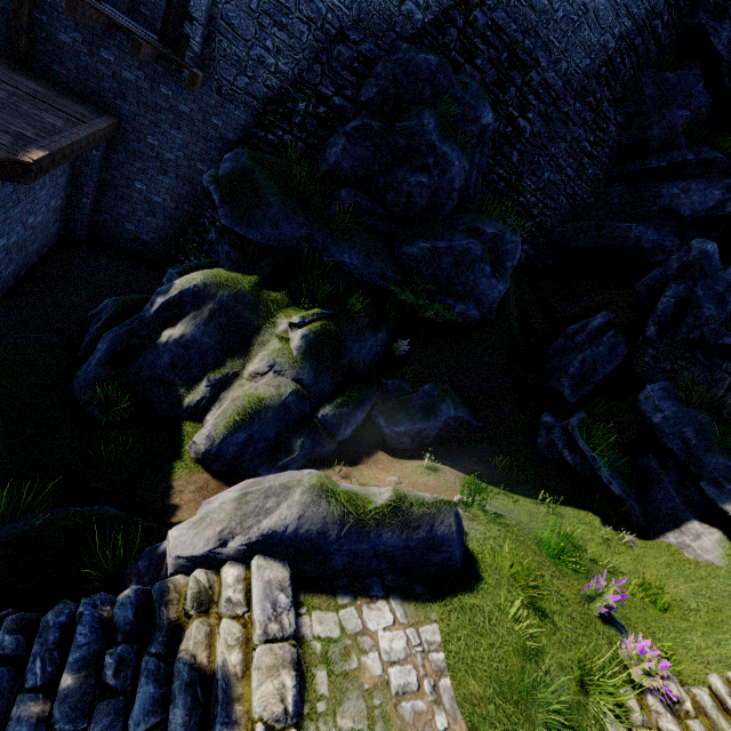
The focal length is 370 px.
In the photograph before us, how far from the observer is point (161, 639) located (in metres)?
3.53

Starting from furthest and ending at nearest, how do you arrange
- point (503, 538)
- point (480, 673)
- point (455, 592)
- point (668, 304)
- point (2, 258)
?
point (668, 304) > point (2, 258) > point (503, 538) > point (455, 592) > point (480, 673)

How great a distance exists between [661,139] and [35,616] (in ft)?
75.5

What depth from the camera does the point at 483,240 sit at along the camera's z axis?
12.4 m

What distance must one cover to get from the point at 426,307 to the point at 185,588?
29.2 ft

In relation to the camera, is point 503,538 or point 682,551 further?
point 682,551

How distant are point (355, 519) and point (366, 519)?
5.4 inches

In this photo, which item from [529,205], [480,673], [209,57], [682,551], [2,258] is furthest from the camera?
[529,205]

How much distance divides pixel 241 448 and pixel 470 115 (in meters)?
11.9

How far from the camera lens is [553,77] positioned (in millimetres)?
13625

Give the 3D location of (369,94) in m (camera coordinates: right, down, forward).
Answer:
(0.12, -8.02, 10.80)

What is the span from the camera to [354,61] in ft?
37.8

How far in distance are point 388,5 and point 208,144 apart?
713 cm

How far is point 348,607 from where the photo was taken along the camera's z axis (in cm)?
434

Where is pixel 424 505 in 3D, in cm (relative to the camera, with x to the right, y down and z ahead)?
(78, 185, 482)

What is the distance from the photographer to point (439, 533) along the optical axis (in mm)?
4898

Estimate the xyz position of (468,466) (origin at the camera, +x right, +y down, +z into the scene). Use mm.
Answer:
(2828, 2766, 10000)

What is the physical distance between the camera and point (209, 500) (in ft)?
14.1

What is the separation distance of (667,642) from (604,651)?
169 centimetres

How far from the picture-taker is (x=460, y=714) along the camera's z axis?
3.99 m

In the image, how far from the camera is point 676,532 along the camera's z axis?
25.1 feet

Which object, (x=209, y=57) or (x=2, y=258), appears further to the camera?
(x=209, y=57)

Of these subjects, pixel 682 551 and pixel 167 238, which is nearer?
pixel 682 551
